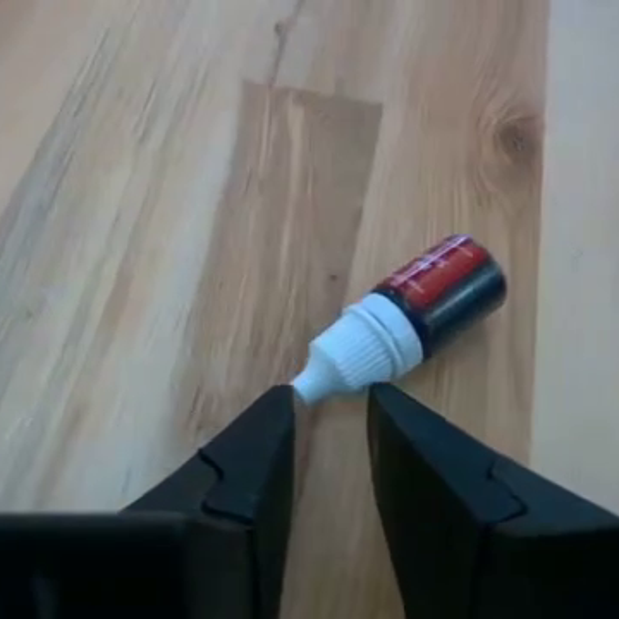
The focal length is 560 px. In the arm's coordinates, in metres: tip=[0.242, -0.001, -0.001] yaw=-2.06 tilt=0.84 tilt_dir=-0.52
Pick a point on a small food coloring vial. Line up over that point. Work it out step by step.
Small food coloring vial: pixel (420, 301)
Going straight down, the gripper lands at: (331, 422)
Offset right in the picture ≈ 0.017 m
Offset up in the picture ≈ 0.019 m
Picture right, in the arm's axes = (cos(yaw), sin(yaw)) = (cos(-2.06), sin(-2.06)) = (-0.470, -0.883)
Picture up, in the arm's axes = (-sin(yaw), cos(yaw)) = (0.883, -0.470)
Move = offset right × picture right + offset up × picture up = 0.017 × (-0.470, -0.883) + 0.019 × (0.883, -0.470) = (0.009, -0.024) m
Target = tip + move = (0.242, -0.001) + (0.009, -0.024) = (0.251, -0.025) m
Distance to move = √(0.009² + (-0.024)²) = 0.026 m
Lined up already (within 0.02 m)? 0.026 ≥ 0.02, so no
